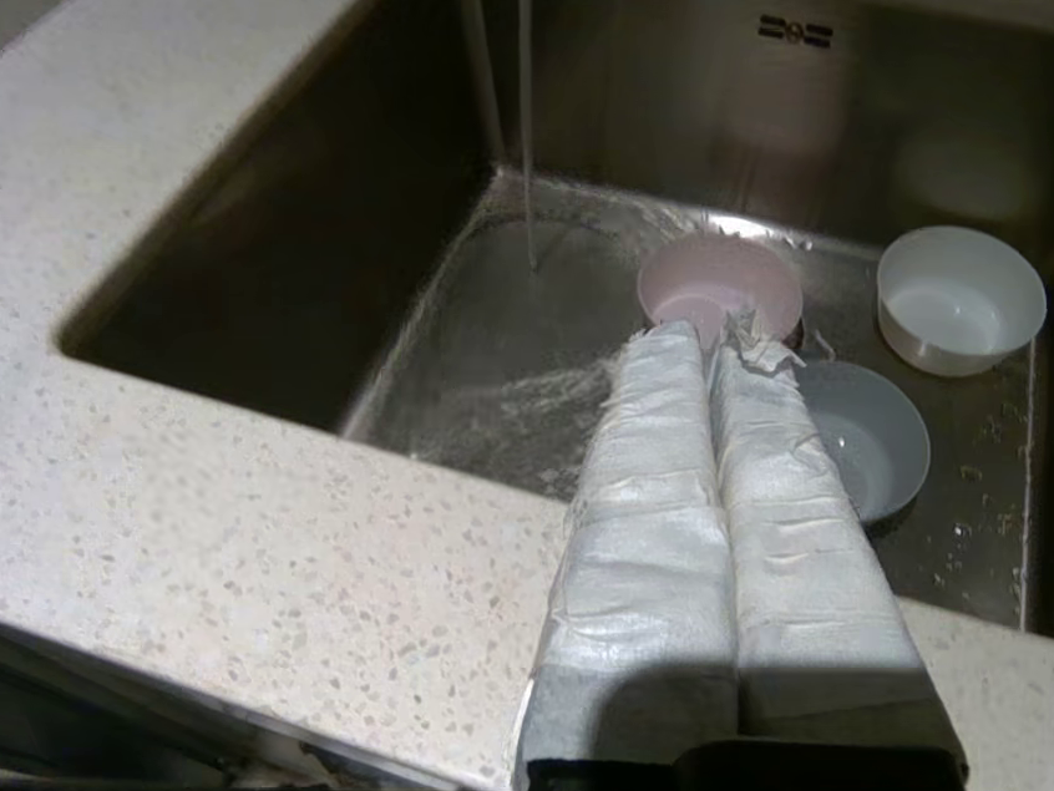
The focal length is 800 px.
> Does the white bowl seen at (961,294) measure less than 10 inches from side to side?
Yes
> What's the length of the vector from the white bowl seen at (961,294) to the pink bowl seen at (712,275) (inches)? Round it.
7 inches
